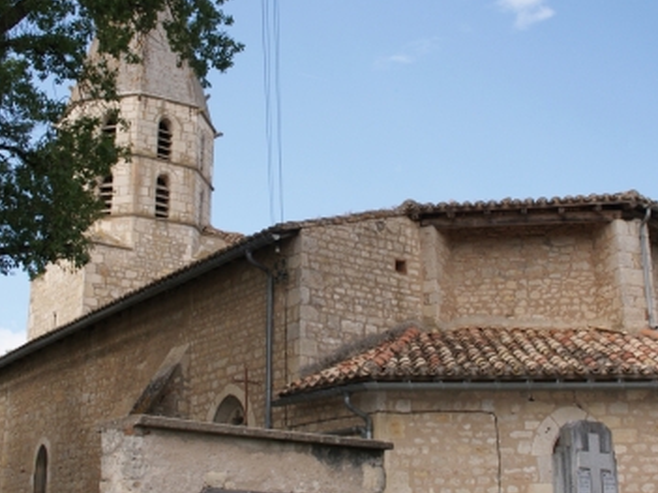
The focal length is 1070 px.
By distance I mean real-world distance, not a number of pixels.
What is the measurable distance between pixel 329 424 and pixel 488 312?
11.5 feet

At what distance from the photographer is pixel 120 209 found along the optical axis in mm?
28872

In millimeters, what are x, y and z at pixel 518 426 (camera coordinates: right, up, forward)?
(2351, -2230, 13429)

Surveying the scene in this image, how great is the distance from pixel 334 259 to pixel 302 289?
812 millimetres

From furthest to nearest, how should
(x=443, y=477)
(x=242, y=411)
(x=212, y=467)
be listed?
1. (x=242, y=411)
2. (x=443, y=477)
3. (x=212, y=467)

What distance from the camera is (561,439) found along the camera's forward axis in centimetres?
1230

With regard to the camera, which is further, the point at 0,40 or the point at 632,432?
the point at 632,432

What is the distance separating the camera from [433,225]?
1625 centimetres

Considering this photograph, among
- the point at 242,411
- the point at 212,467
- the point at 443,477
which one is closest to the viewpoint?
the point at 212,467

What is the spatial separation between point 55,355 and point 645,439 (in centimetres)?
1307

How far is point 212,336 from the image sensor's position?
16.8 metres

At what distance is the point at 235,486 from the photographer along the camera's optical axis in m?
10.9

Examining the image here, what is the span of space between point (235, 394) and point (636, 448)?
5.64 m

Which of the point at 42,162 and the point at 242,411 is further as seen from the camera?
the point at 242,411

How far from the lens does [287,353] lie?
14675 millimetres

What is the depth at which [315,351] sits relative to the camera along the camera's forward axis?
47.7 feet

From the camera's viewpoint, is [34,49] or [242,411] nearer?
[34,49]

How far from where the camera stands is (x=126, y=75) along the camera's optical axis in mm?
30140

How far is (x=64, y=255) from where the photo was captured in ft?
39.5

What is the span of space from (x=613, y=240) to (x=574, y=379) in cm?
308

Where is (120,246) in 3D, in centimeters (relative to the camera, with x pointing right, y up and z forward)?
(-545, 1, 2826)

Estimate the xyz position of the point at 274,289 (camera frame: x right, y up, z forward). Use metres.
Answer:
(-0.77, -0.61, 15.29)

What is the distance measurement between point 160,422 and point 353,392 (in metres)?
3.75
